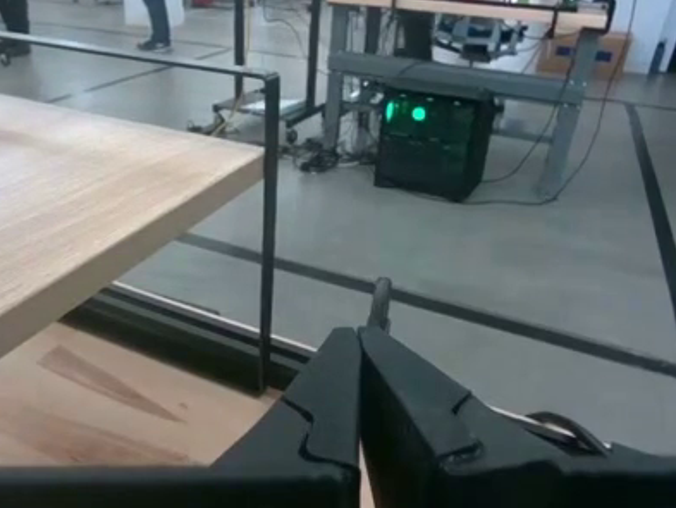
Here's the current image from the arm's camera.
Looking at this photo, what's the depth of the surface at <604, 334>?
I'd estimate 1.804 meters.
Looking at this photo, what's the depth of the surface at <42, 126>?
I'd estimate 0.256 meters.
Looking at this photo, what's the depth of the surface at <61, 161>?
I'd estimate 0.222 meters.
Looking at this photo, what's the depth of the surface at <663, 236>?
I'd estimate 2.463 meters.
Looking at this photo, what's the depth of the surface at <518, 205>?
I'd estimate 2.679 meters.
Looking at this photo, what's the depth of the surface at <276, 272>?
I'd estimate 2.042 meters.
